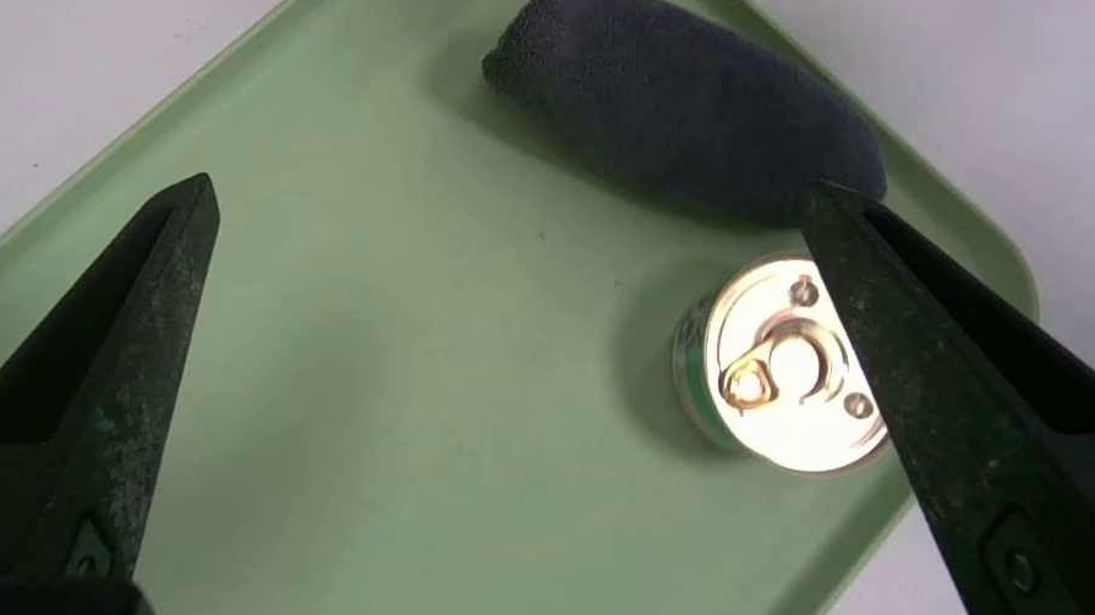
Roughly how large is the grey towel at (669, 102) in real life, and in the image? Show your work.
True size ≈ 12.6 cm
Edges: (504, 31), (881, 195)
Apparent size = √((881 - 504)² + (195 - 31)²) = 411 px
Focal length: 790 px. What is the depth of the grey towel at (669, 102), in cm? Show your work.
Depth = focal length · true size / apparent size = 790 · 12.6 / 411 = 24.2 cm
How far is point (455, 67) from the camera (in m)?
0.287
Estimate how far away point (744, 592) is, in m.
0.254
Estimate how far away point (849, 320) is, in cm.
10.9
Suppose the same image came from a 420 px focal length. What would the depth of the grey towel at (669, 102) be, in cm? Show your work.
Depth = focal length · true size / apparent size = 420 · 12.6 / 411 = 12.9 cm
